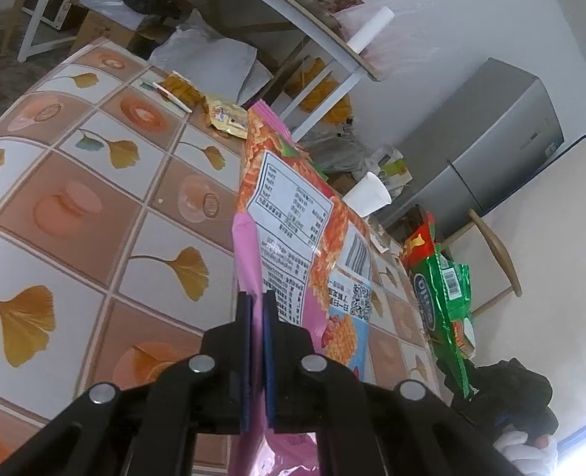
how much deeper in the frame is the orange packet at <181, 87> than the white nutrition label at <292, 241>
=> 10.0 inches farther.
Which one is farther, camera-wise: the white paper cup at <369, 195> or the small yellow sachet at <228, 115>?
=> the white paper cup
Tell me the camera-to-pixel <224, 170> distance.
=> It's roughly 14.8 inches from the lens.
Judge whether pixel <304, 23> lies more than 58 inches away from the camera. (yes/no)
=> No.
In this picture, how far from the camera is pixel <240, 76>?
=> Pixel <240, 76> sits about 51.0 inches away.
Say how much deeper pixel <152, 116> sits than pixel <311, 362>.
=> It's 9.9 inches farther away.
